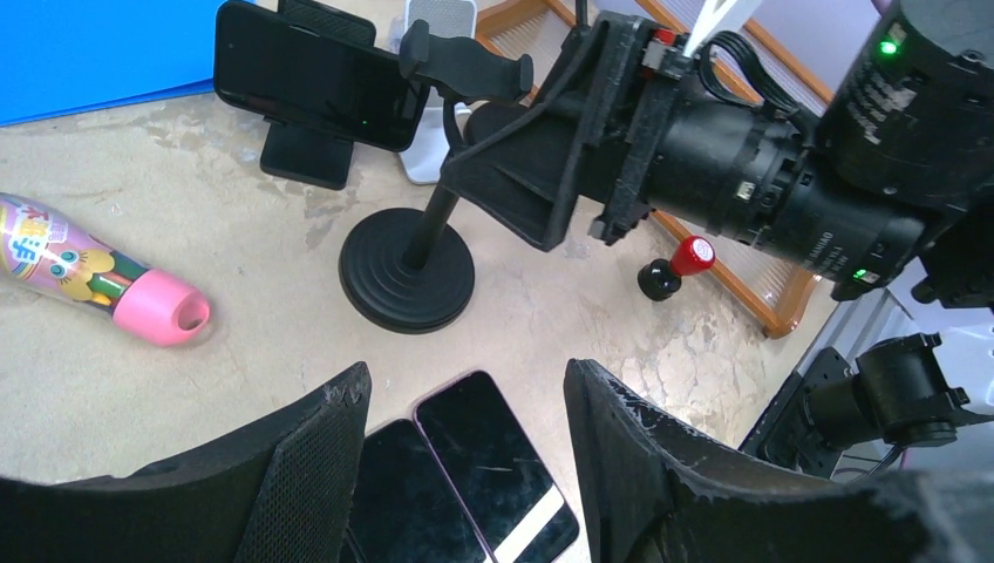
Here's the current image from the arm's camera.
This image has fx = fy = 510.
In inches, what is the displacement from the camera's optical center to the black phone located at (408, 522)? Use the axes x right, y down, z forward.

-2.5, 6.1, 13.1

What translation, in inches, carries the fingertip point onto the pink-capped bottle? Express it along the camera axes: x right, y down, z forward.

-9.9, -1.6, 5.5

